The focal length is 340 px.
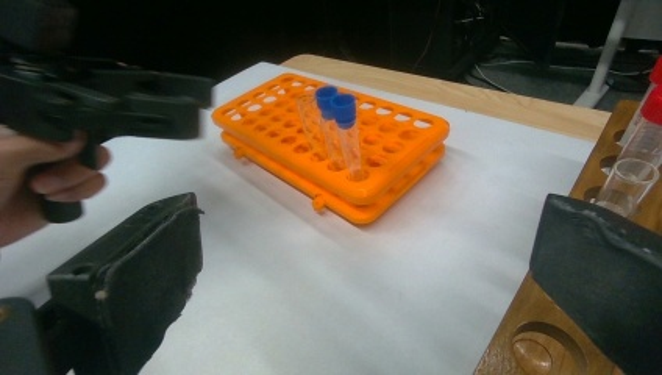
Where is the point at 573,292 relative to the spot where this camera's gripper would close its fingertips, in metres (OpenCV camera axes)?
(0.044, 0.017, -0.039)

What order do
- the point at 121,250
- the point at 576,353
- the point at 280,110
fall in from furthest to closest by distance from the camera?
1. the point at 280,110
2. the point at 576,353
3. the point at 121,250

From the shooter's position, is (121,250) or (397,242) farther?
(397,242)

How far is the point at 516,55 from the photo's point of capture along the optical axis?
6.084ft

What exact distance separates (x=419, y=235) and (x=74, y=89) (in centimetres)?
24.8

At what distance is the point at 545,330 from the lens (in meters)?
0.126

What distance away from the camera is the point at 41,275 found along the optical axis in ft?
1.015

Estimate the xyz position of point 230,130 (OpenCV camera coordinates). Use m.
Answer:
(-0.110, -0.062, 0.372)

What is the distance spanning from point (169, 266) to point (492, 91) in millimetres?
487

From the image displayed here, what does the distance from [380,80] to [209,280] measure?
15.70 inches

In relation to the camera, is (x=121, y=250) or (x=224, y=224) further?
(x=224, y=224)

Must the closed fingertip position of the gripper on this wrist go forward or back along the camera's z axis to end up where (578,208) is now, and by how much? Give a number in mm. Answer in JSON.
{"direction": "back", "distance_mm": 40}

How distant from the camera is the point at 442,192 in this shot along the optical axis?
0.305m

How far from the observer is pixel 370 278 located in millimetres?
251

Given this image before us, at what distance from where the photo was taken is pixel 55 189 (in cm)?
22.7

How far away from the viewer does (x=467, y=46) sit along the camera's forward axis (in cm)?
171.1

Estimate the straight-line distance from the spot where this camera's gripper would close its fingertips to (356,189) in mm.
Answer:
145

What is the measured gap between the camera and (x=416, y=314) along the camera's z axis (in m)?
0.226

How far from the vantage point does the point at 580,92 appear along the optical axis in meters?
1.490

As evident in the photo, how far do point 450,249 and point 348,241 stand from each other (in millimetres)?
80

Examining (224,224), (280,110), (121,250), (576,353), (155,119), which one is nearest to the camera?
(121,250)

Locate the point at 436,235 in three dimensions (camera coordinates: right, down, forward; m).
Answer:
(0.085, 0.039, 0.271)

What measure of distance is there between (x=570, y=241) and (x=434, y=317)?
0.546 ft

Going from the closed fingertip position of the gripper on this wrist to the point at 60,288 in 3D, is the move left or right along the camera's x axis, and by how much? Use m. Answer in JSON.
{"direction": "left", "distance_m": 0.052}

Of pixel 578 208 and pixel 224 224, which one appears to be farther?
pixel 224 224

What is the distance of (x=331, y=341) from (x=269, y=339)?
4.3cm

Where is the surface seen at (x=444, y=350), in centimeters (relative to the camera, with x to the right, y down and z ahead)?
(6.9, 10.0, 20.6)
